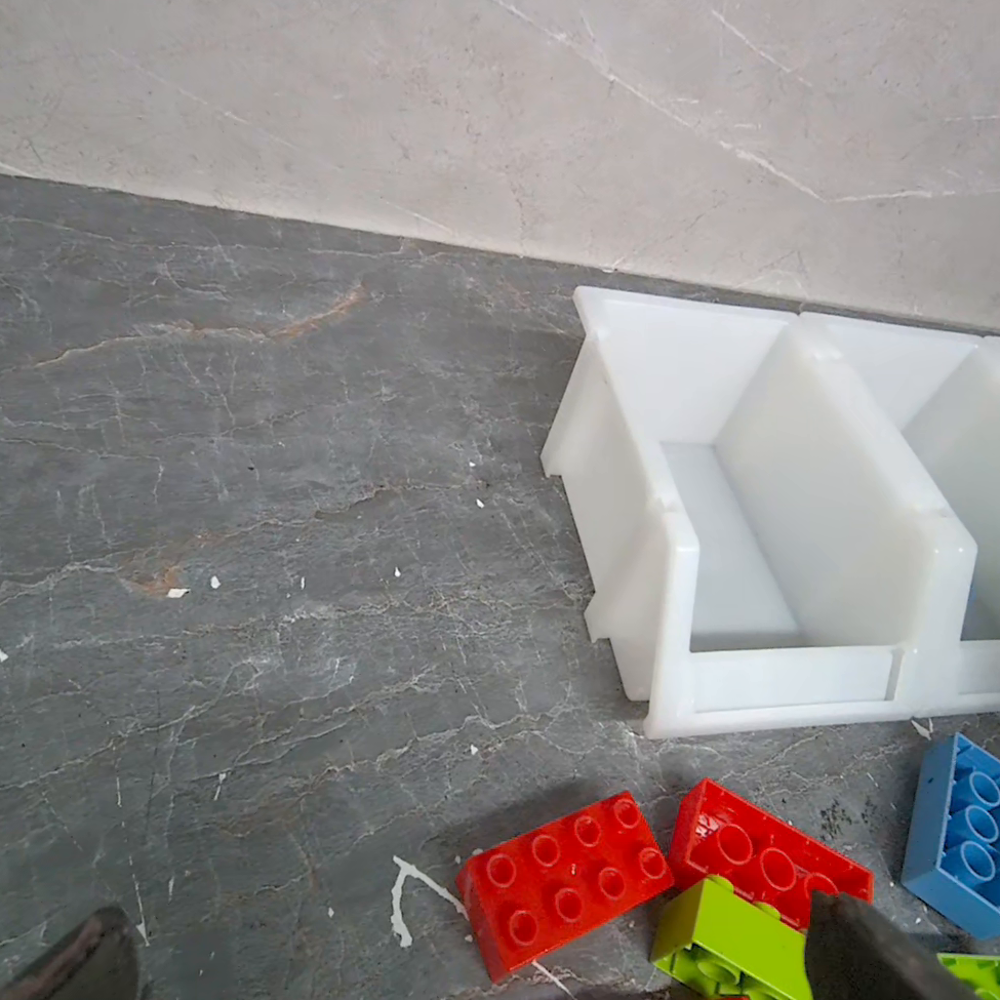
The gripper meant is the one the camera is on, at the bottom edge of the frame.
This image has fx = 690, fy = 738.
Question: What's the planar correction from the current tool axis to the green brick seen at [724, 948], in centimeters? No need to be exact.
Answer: Move the gripper 7cm to the right and 10cm down.

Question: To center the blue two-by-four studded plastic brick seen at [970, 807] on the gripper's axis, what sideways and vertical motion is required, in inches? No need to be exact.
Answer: Move 7in to the right and 4in down.

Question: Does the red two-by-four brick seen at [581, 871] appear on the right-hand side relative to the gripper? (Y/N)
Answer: Y

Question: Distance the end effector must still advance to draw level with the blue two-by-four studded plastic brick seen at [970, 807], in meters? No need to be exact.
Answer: Still 0.13m.

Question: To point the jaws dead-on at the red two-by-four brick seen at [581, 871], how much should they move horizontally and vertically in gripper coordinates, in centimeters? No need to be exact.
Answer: Shift 3cm to the right and 9cm down.

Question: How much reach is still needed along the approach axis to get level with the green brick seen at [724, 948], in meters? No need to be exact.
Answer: Approximately 0.07m.

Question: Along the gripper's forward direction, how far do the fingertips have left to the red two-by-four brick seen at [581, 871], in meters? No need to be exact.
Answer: 0.09m.

